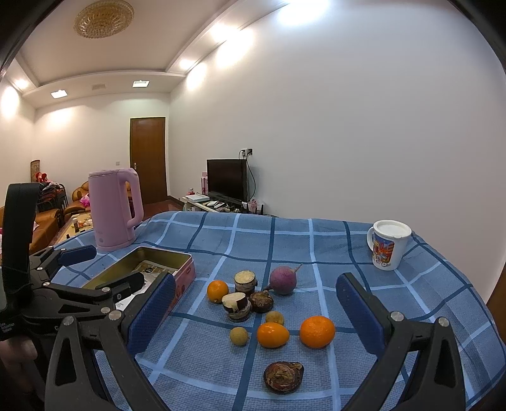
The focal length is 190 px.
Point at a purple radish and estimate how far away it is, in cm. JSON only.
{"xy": [283, 277], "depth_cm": 30.8}
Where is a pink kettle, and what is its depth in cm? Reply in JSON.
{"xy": [113, 221], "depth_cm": 43.6}
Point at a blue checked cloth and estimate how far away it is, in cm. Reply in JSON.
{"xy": [190, 361], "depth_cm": 18.2}
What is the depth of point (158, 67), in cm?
247.3
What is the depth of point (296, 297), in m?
0.314
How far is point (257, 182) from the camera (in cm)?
198.2
